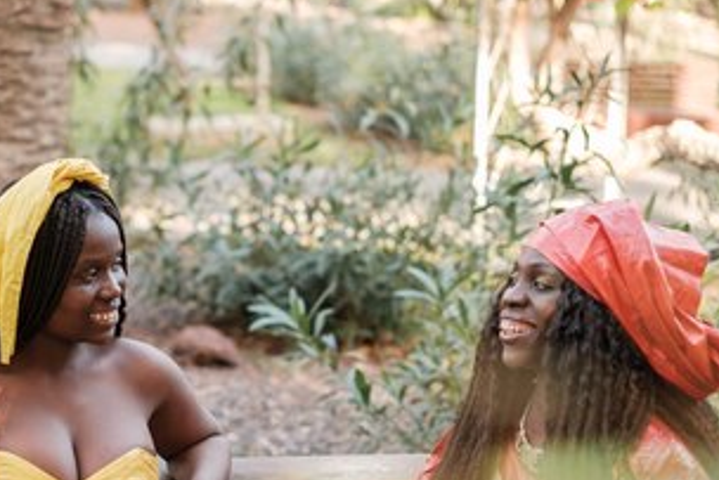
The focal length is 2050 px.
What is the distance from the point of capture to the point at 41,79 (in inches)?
292

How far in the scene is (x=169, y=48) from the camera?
907 cm

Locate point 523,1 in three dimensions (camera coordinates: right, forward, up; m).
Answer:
(0.82, 10.41, 1.20)

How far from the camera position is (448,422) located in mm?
5915

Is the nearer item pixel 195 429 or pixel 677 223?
pixel 195 429

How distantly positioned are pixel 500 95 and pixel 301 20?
10.9 metres

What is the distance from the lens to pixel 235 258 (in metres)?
8.20

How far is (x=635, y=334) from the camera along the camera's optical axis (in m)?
3.01

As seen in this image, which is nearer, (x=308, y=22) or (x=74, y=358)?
(x=74, y=358)

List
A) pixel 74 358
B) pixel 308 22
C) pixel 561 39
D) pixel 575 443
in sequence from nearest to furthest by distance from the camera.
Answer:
pixel 575 443 → pixel 74 358 → pixel 561 39 → pixel 308 22

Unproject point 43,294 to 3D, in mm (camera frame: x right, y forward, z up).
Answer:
(-506, 3270, -87)

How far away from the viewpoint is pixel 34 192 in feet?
10.6

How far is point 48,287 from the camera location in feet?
10.7

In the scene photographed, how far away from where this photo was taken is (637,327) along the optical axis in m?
3.00

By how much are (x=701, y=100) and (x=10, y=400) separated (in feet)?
40.5

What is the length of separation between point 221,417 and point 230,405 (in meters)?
0.15

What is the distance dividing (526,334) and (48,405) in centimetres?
80

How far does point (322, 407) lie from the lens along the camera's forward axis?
7.54 meters

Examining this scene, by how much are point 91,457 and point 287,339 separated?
519 centimetres

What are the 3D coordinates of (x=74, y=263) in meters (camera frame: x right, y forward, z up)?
(-0.46, 3.27, -0.04)

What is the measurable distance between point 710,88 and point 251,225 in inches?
303

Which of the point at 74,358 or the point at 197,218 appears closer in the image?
the point at 74,358

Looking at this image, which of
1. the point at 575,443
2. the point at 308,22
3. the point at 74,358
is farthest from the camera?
the point at 308,22
